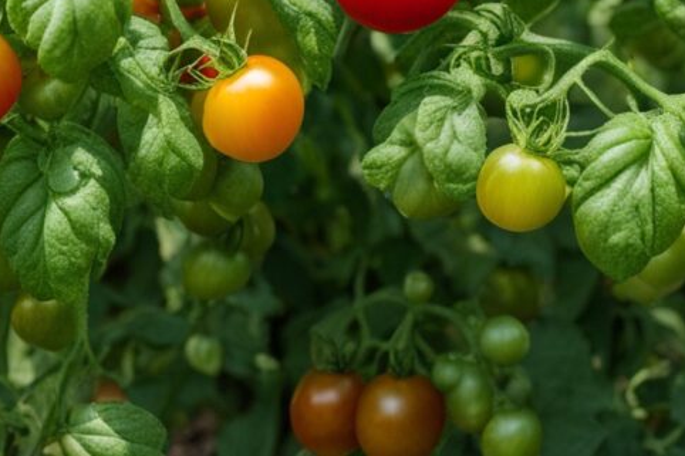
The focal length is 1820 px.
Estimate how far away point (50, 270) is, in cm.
42.8
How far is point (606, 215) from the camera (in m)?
0.401
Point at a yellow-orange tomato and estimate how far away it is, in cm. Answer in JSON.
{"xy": [253, 110], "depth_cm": 42.4}
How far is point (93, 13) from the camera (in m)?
0.402
